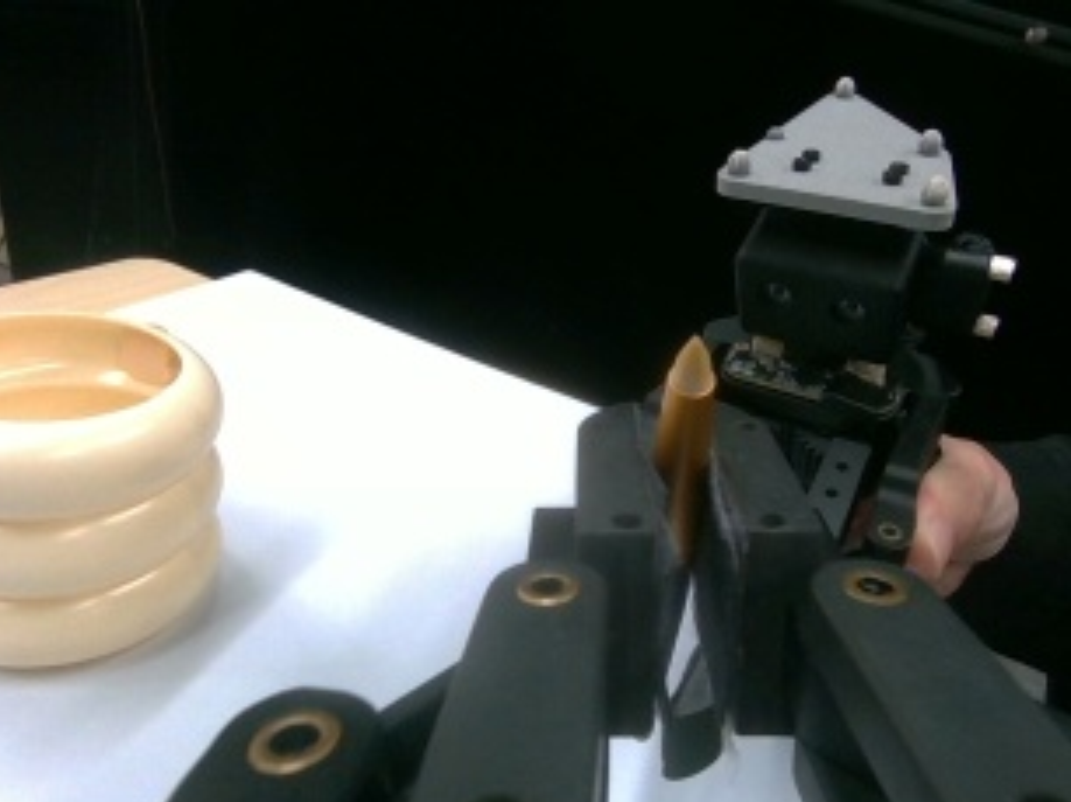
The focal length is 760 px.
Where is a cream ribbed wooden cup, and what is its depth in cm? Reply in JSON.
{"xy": [57, 530], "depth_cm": 23.7}
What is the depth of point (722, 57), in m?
0.777
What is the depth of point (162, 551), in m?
0.265
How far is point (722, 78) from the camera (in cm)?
78.4
